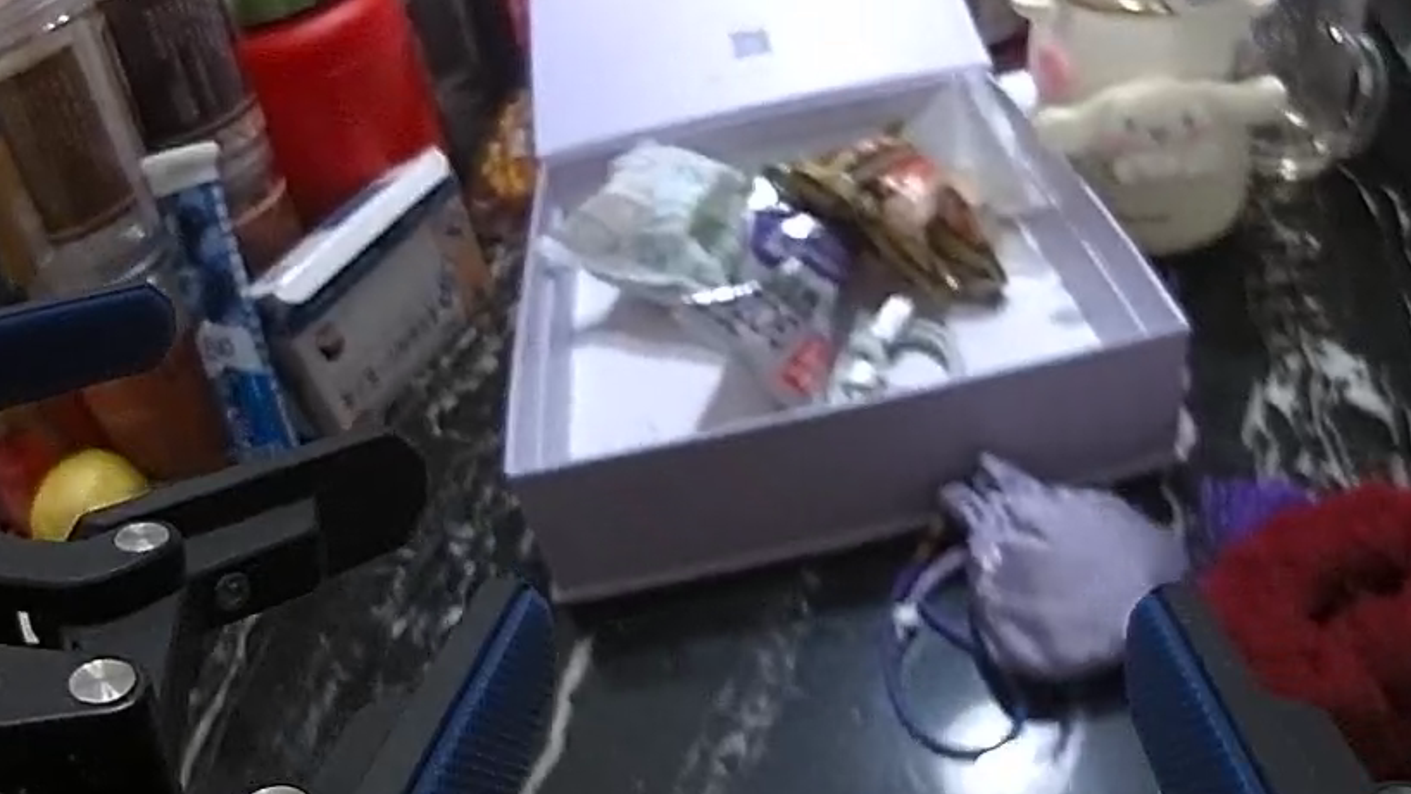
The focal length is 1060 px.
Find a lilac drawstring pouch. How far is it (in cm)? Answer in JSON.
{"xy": [1063, 568], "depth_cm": 28.8}
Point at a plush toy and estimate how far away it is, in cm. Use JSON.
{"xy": [1149, 102], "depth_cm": 38.8}
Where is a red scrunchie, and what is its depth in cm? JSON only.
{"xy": [1365, 603], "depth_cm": 25.1}
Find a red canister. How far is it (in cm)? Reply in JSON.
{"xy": [338, 94], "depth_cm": 44.9}
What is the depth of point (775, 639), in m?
0.32
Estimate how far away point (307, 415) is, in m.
0.41
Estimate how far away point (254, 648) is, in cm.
33.4
